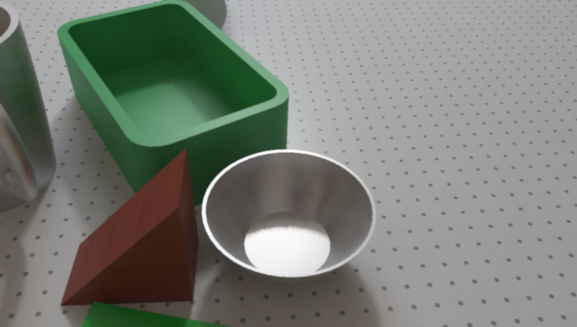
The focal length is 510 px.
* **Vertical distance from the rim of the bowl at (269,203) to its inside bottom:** 0.031 metres
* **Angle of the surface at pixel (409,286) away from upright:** 90 deg
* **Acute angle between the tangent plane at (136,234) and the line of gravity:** 44 deg
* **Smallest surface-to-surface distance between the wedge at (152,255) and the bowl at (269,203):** 0.006 metres
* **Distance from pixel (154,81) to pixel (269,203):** 0.167 metres
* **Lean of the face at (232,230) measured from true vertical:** 37 deg
